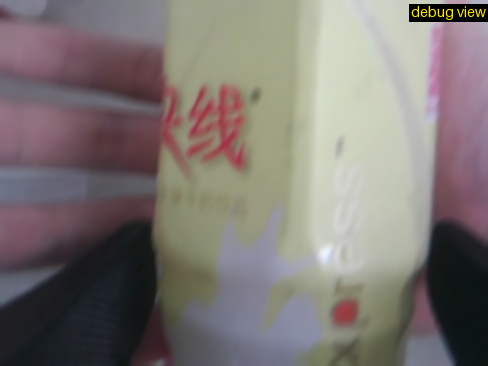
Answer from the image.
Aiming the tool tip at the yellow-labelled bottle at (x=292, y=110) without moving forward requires 0.1in left and 1.9in up.
